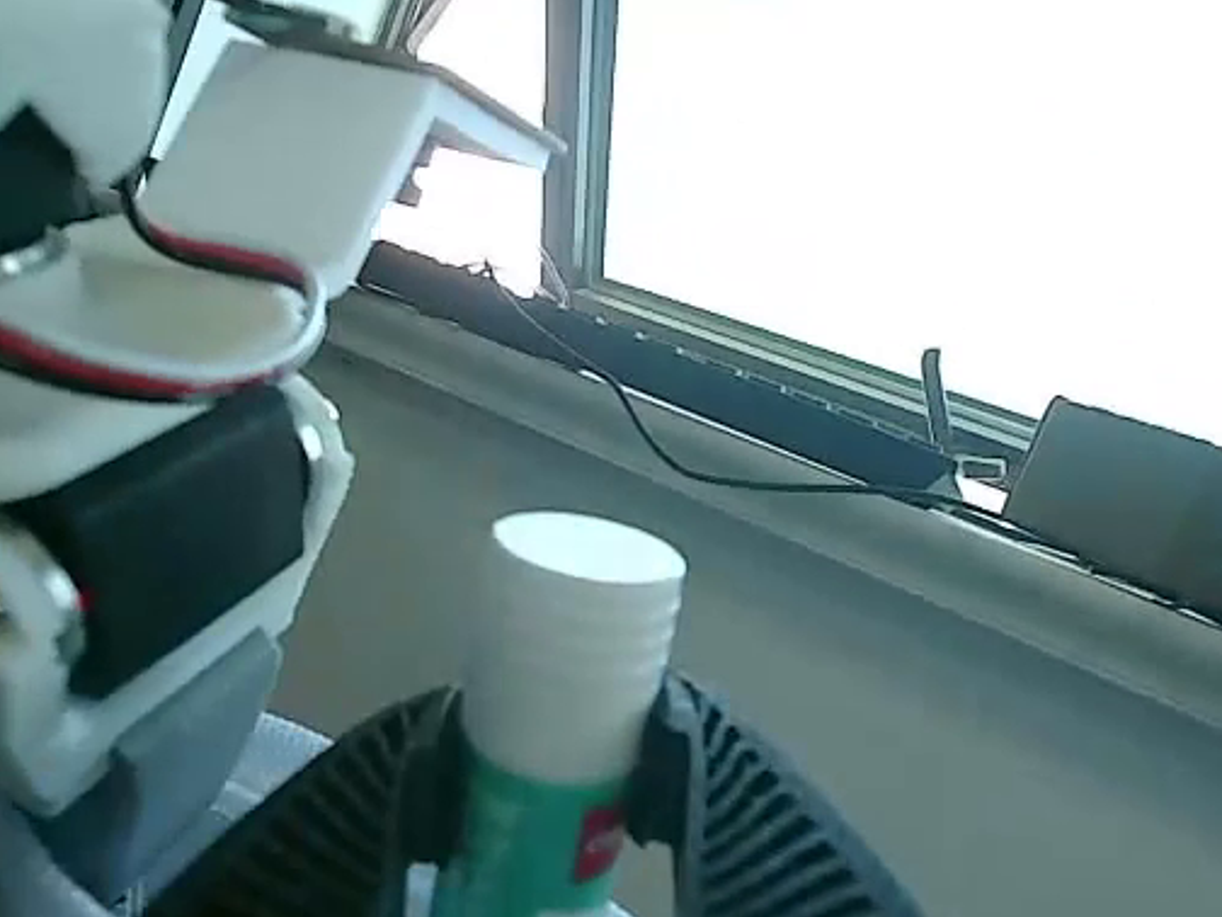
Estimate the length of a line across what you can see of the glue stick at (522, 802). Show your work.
Physical size ≈ 1.7 cm
Edges: (467, 792), (622, 822)
Size in the image = sqrt((622 - 467)^2 + (822 - 792)^2) = 158 px
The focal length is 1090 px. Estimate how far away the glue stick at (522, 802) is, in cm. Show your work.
Depth = focal length * physical size / size in the image = 1090 * 1.7 / 158 = 11.7 cm
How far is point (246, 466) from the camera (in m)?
0.121
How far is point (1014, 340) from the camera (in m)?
0.825
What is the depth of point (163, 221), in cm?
14.9
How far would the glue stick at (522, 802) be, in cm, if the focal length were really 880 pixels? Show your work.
Depth = focal length * physical size / size in the image = 880 * 1.7 / 158 = 9.5 cm
